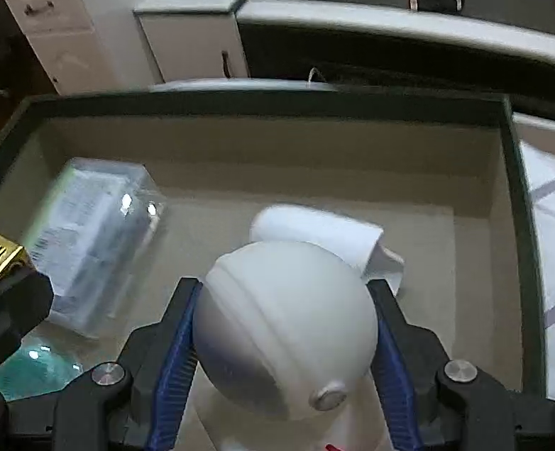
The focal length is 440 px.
The difference in camera distance, the point at (x=135, y=252) minus the point at (x=49, y=418), is 144 millimeters.
Measured point to point, the point at (x=135, y=252) and the point at (x=436, y=49) are 813 millimeters apart.
The distance between the lens and the point at (x=157, y=356) is 85 millimeters.
